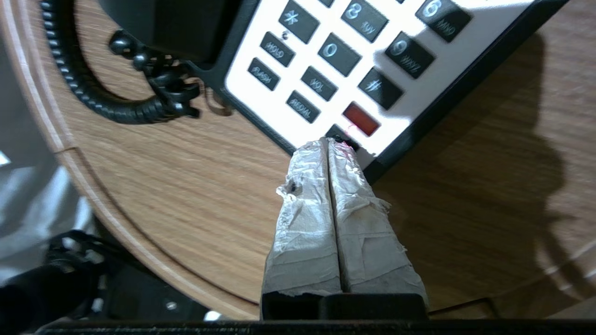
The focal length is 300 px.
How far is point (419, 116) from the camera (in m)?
0.11
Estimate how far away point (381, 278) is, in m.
0.07
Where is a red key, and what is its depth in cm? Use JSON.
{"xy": [361, 118], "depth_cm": 11.4}
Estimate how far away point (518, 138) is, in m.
0.12
